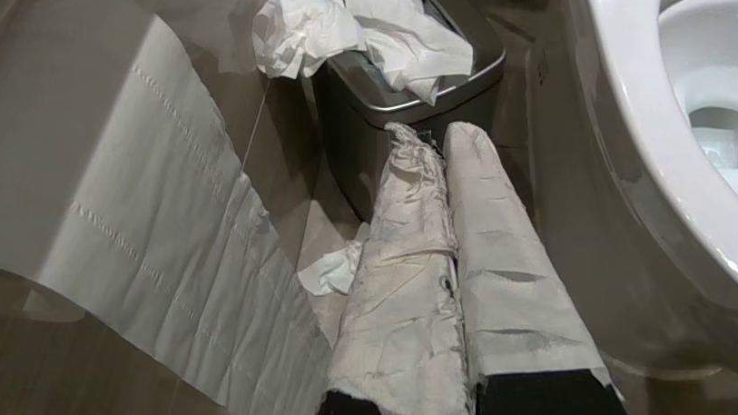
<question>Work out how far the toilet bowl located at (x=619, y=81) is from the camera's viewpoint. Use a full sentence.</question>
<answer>Measured from the camera, the toilet bowl located at (x=619, y=81) is 43.1 cm away.</answer>
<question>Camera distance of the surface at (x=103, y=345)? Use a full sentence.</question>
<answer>Seen from the camera, the surface at (x=103, y=345) lies at a depth of 37.0 cm.</answer>
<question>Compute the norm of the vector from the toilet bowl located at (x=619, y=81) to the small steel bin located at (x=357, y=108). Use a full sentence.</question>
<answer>Going straight from the toilet bowl located at (x=619, y=81) to the small steel bin located at (x=357, y=108) covers 26.4 cm.</answer>
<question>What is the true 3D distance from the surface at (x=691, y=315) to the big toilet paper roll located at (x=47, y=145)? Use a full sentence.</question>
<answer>As the crow flies, the surface at (x=691, y=315) to the big toilet paper roll located at (x=47, y=145) is 44.9 cm.</answer>
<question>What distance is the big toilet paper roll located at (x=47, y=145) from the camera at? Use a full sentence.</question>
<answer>The camera's distance to the big toilet paper roll located at (x=47, y=145) comes out to 17.8 cm.</answer>
